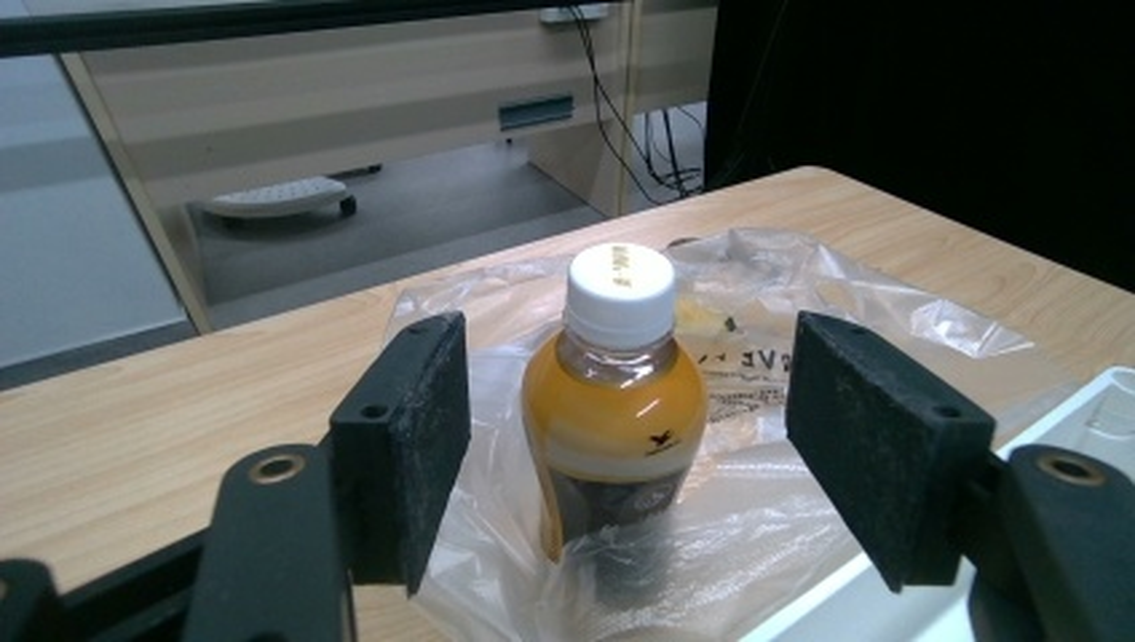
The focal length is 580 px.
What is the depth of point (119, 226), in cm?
114.4
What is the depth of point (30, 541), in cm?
27.4
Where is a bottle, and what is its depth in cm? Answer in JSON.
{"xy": [617, 402], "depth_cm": 16.2}
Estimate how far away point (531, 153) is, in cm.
216.1
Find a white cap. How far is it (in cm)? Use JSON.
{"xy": [617, 287], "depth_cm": 15.2}
